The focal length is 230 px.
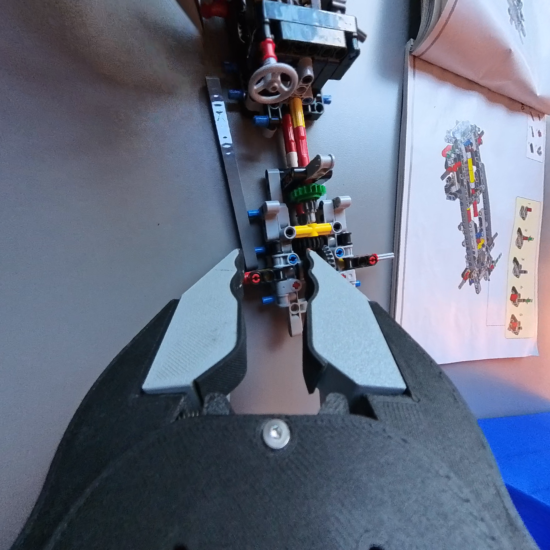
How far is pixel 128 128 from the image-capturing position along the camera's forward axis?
5.17 inches

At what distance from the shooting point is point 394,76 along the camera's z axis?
18.9 cm

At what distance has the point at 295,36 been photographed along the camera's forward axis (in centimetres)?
10.9

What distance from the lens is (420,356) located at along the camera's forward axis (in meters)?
0.072

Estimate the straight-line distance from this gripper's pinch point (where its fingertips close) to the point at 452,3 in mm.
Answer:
215

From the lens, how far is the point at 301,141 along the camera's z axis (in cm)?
14.0

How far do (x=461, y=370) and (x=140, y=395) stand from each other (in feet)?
0.913

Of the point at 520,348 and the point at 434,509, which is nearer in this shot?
the point at 434,509

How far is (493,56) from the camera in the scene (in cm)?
19.0

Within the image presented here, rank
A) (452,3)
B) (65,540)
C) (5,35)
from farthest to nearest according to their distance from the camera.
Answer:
(452,3), (5,35), (65,540)

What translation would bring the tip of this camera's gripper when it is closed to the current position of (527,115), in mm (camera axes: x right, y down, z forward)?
(258, -149, 83)

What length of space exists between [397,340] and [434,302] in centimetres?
16.5

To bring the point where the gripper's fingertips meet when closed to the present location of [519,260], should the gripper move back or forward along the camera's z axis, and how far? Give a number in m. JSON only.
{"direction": "forward", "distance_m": 0.089}

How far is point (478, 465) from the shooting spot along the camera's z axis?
0.159 ft

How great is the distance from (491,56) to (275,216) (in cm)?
23.3

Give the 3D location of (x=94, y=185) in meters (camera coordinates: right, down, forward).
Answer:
(-0.099, -0.049, 0.127)

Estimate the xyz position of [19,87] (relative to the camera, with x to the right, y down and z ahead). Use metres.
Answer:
(-0.128, -0.094, 0.116)

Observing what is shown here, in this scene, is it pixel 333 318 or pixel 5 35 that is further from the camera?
pixel 5 35

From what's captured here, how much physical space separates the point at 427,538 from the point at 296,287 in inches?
4.31

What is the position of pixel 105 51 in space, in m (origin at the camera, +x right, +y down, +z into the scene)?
(-0.093, -0.123, 0.127)

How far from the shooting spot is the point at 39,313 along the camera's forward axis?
12.1 cm

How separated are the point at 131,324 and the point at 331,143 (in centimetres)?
18.4

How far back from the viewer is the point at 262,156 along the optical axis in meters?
0.156

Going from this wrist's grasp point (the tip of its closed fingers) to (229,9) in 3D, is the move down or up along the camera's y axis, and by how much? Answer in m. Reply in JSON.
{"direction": "up", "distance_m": 0.135}

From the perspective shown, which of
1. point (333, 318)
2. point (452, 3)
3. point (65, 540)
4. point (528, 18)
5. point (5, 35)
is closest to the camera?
point (65, 540)

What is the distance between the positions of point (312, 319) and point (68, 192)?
0.471ft
